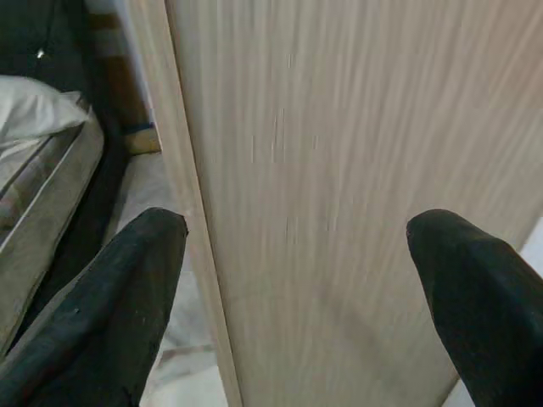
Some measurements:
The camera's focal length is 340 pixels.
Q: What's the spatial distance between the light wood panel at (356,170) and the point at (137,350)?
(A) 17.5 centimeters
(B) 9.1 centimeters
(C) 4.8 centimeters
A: (A)
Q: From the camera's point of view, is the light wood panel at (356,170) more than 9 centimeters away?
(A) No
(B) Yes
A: (B)
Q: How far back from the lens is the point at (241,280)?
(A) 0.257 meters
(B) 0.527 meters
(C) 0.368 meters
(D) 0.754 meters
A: (A)
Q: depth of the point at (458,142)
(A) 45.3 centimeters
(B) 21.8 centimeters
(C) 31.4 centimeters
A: (B)
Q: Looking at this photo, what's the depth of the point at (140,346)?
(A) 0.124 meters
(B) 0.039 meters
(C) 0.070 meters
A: (C)
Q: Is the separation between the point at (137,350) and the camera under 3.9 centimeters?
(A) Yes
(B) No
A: (B)
